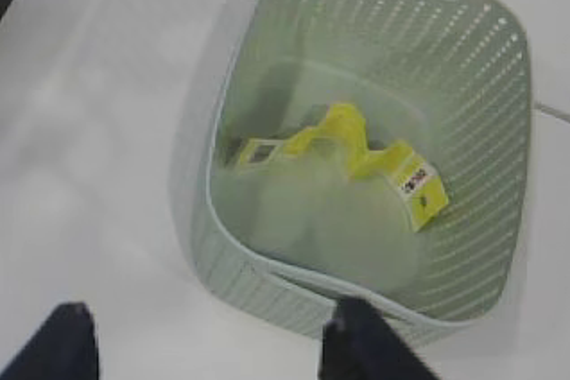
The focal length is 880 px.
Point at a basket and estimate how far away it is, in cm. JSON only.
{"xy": [432, 67], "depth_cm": 53.3}
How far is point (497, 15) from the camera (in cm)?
49.2
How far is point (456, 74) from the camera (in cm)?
52.3
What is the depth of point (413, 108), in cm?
54.8
